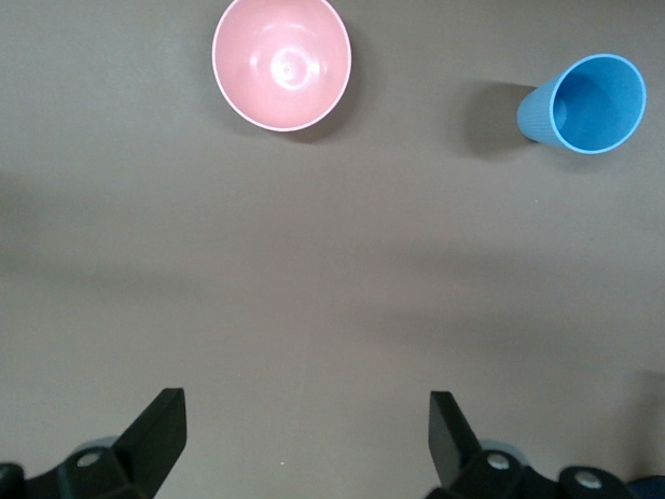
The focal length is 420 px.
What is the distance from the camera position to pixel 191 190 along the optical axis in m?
0.492

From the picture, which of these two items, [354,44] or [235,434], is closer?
[354,44]

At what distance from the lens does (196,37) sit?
45.4 centimetres

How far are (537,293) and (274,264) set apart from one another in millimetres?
325

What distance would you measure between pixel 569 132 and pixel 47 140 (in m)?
0.588

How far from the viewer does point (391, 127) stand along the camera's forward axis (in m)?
0.469

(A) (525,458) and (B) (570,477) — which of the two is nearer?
(B) (570,477)

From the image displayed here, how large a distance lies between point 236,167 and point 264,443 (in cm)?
36.9

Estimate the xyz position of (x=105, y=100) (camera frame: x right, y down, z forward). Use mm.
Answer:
(-258, -169, 472)

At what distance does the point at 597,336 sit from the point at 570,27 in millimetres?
366

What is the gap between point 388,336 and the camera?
0.526m

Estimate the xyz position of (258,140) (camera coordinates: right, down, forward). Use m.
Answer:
(-0.085, -0.124, 0.477)

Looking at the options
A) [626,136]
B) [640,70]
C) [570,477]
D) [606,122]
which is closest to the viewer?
[570,477]

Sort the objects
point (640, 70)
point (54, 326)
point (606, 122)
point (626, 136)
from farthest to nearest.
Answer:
1. point (54, 326)
2. point (640, 70)
3. point (606, 122)
4. point (626, 136)

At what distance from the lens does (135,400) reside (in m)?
0.558

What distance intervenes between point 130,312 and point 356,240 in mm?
298

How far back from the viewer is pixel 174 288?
519 mm

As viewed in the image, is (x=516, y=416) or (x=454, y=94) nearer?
(x=454, y=94)

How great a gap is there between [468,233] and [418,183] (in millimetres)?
85

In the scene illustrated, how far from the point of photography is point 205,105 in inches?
18.50

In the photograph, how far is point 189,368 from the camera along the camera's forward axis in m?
0.544

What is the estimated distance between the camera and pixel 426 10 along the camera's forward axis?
1.443 ft

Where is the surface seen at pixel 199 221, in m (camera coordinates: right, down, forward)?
(-0.158, -0.034, 0.500)
